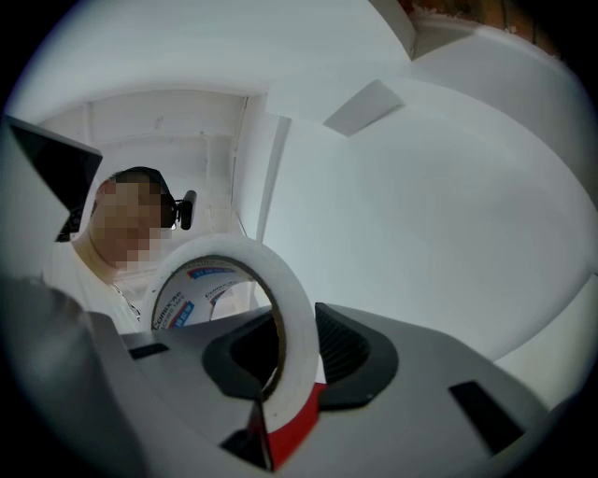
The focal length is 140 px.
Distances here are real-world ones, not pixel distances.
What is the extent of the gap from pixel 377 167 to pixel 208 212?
2.361 m

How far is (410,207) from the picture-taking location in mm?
351

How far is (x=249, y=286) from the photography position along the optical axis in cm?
213.2

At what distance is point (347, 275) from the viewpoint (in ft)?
1.922

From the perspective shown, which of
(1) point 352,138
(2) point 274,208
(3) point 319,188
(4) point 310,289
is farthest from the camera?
(2) point 274,208

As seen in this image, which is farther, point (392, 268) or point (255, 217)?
point (255, 217)

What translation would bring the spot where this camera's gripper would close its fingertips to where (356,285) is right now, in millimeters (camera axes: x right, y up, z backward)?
(241, -150, -443)

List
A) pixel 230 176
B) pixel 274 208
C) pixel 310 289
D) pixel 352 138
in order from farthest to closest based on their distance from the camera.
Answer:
pixel 230 176, pixel 274 208, pixel 310 289, pixel 352 138

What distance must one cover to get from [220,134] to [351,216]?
5.570 ft

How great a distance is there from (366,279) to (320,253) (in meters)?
0.263

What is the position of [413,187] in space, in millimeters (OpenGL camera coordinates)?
(327, 143, -332)

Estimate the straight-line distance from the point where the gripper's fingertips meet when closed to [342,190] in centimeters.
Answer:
52.3

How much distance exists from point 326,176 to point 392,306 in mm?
583

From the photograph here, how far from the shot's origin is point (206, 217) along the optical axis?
80.75 inches

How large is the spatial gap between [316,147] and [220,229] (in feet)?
7.801

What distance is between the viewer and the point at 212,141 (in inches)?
52.65

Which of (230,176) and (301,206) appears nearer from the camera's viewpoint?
(301,206)

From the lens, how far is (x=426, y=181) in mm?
298

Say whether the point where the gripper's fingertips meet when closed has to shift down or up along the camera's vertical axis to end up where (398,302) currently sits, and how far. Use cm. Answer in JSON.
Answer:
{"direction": "down", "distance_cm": 17.9}

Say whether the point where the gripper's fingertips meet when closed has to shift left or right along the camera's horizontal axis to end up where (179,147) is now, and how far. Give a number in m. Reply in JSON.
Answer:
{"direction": "left", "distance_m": 1.379}

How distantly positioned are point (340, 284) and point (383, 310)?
21.9 cm

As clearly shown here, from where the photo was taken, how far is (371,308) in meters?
0.499

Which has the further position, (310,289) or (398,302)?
(310,289)

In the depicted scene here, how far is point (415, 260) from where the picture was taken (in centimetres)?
35.7

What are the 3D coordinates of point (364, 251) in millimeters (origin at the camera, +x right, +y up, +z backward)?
(244, -57, -504)

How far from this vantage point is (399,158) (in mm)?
342

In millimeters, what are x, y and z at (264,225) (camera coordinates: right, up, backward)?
(-318, 101, -1243)
